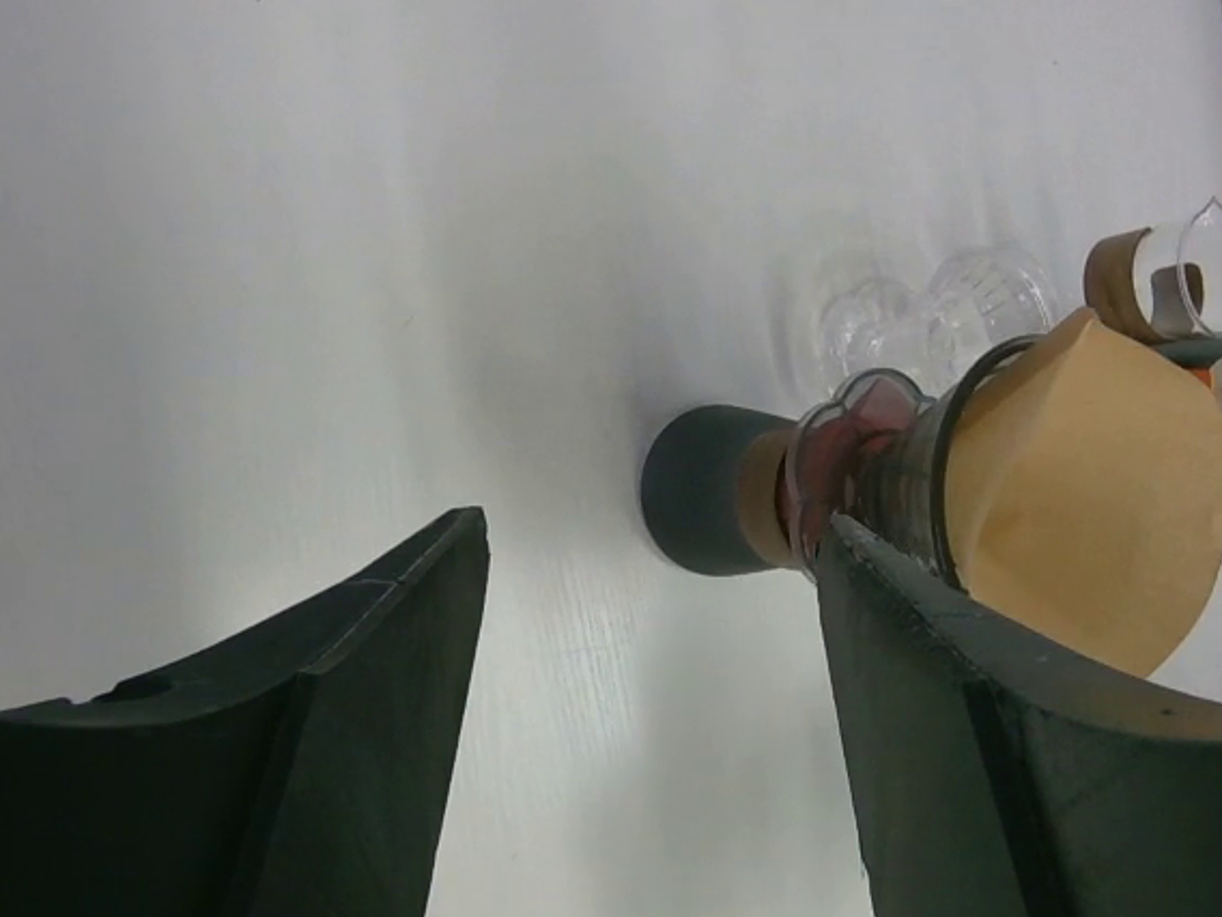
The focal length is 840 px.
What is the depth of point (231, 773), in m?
0.063
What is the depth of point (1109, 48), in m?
0.641
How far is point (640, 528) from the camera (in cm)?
43.4
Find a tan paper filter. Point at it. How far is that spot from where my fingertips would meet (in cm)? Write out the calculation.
Where the fingertips would meet: pixel (646, 538), depth ~ 14.9 cm
Tan paper filter: pixel (1091, 455), depth ~ 23.9 cm
Forward = object depth - fingertip depth = 23.9 - 14.9 = 9.0 cm
Right of the fingertips ~ 12.8 cm
Down from the fingertips ~ -1.2 cm
Total distance = sqrt(forward**2 + right**2 + down**2) = sqrt(9.0**2 + 12.8**2 + (-1.2)**2) = 15.7 cm
